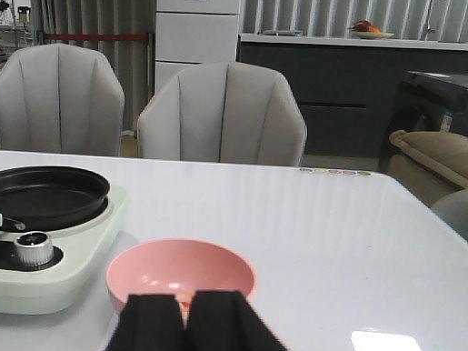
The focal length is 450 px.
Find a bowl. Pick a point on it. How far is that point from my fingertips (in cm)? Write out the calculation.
Where the fingertips would meet: at (186, 327), depth ≈ 11.7 cm
Bowl: at (174, 266), depth ≈ 44.0 cm
Forward = object depth - fingertip depth = 44.0 - 11.7 = 32.3 cm
Right of the fingertips ≈ -0.4 cm
Down from the fingertips ≈ 3.0 cm
Straight-line distance = sqrt(forward^2 + right^2 + down^2) = sqrt(32.3^2 + (-0.4)^2 + 3.0^2) = 32.4 cm
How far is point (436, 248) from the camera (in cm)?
59.2
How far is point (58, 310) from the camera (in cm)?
39.7
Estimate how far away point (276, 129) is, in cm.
124.8
